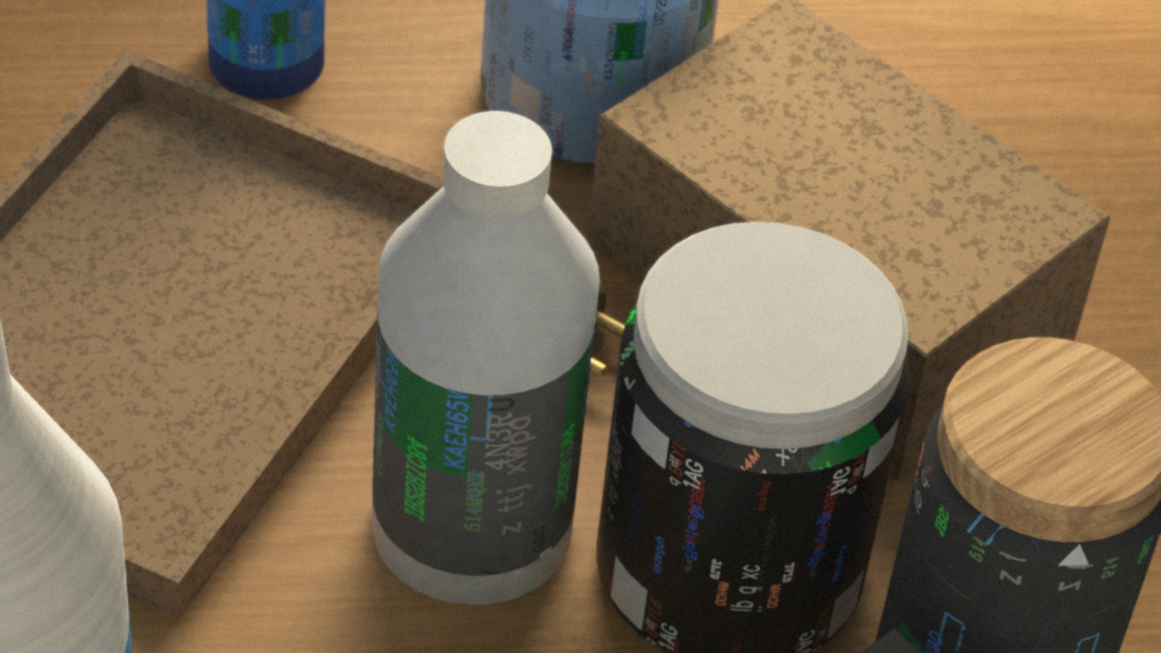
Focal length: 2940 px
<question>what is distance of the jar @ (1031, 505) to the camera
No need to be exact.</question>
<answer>80 centimetres</answer>
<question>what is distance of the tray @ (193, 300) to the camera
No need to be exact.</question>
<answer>100 centimetres</answer>
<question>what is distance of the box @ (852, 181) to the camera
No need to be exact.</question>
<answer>97 centimetres</answer>
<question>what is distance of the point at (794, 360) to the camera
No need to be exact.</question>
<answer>84 centimetres</answer>
